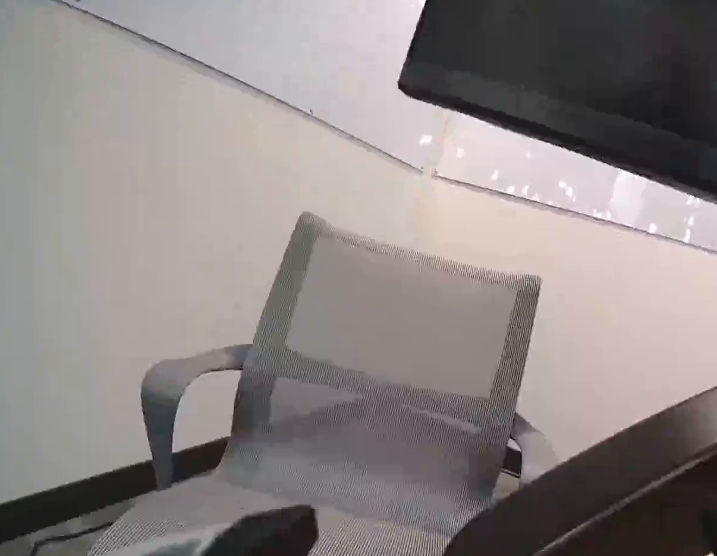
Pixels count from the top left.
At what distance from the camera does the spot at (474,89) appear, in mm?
The depth is 222 millimeters.

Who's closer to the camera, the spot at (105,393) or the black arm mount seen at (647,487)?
The black arm mount seen at (647,487) is nearer the lens.

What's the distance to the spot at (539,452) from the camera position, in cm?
It's roughly 81.5 centimeters from the lens.

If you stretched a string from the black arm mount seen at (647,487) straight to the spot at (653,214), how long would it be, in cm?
Roughly 232.0 centimeters.

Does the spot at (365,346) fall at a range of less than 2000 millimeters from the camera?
Yep

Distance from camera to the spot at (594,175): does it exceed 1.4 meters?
Yep

